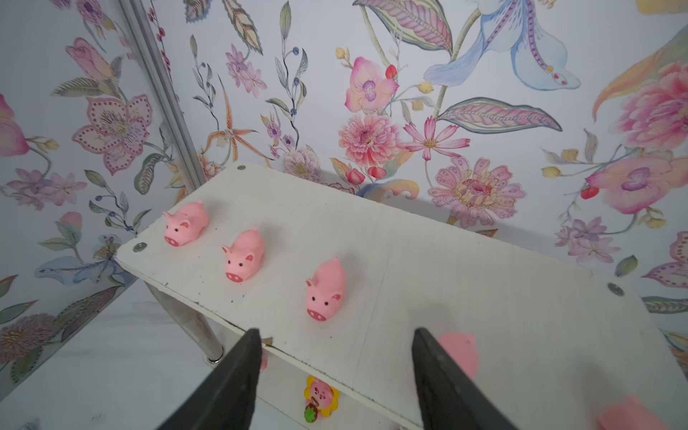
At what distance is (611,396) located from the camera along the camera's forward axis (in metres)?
0.18

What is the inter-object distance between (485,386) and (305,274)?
16.4 cm

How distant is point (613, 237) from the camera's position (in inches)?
15.48

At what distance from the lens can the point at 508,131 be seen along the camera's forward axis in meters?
0.37

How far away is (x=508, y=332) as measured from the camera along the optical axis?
0.21 metres

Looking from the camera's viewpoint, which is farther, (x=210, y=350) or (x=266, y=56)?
(x=266, y=56)

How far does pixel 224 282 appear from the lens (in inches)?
8.93

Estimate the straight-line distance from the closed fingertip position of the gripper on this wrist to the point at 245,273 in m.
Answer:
0.15

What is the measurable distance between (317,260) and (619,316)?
28.4 cm

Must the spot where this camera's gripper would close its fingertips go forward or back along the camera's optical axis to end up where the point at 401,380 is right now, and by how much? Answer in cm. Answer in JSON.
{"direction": "forward", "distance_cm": 8.2}

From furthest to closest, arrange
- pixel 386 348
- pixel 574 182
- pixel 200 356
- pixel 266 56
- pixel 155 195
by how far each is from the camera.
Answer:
pixel 155 195 → pixel 200 356 → pixel 266 56 → pixel 574 182 → pixel 386 348

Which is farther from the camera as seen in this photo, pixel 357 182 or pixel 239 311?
pixel 357 182

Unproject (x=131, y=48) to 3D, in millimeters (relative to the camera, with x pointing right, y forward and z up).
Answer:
(-429, 504, 309)

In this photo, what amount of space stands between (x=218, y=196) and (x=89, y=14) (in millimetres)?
445

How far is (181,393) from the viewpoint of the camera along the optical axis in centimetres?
44.9

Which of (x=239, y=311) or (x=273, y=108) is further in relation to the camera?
(x=273, y=108)

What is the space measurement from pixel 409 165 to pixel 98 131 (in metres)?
0.64

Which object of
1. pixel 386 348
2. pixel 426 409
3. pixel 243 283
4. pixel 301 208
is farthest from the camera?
pixel 301 208

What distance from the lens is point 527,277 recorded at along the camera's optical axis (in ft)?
0.81

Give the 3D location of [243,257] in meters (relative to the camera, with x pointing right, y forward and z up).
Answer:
(-0.083, 0.217, -0.043)

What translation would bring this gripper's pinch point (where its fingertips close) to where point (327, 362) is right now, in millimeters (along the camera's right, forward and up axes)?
(-7, 88, -60)

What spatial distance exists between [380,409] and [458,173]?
1.238 feet

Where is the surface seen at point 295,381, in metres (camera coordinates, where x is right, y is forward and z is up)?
(-0.071, 0.415, -0.283)

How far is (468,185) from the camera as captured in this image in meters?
0.44

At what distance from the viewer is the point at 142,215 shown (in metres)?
0.63

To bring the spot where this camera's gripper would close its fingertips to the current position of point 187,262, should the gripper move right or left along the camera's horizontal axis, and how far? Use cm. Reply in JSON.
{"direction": "left", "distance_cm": 14.9}

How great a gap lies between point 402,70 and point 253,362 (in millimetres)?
402
